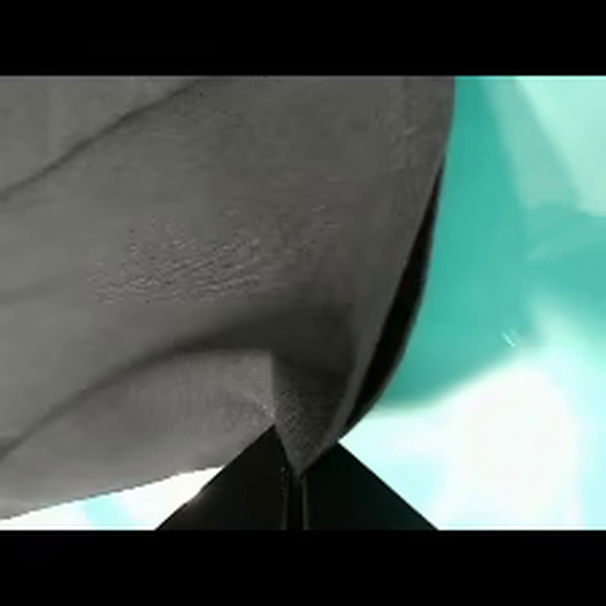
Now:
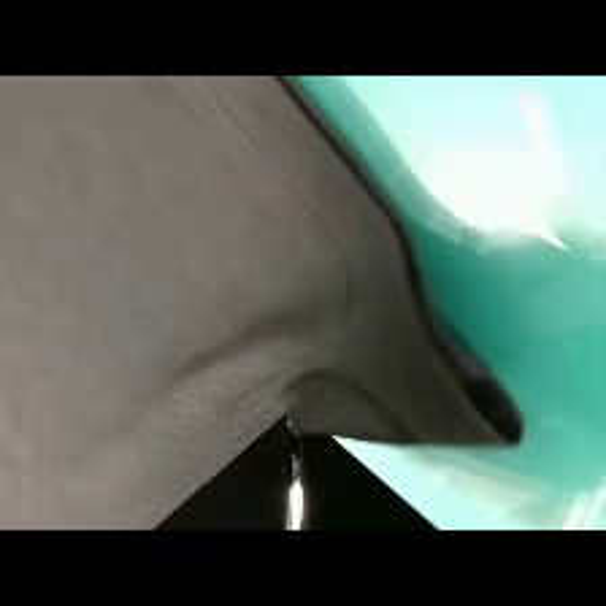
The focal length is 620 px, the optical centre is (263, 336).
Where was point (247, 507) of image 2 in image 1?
on the gripper
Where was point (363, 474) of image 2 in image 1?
on the gripper
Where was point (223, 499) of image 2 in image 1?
on the gripper
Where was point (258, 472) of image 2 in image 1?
on the gripper
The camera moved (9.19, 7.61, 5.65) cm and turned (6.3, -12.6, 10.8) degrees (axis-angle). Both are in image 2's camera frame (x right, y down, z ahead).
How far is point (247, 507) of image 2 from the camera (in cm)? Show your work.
Match in image 1: it moves with the camera, so can't triangulate
Estimated depth ~ 11.6 cm
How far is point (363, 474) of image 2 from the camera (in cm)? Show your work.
Match in image 1: it moves with the camera, so can't triangulate
Estimated depth ~ 12.7 cm
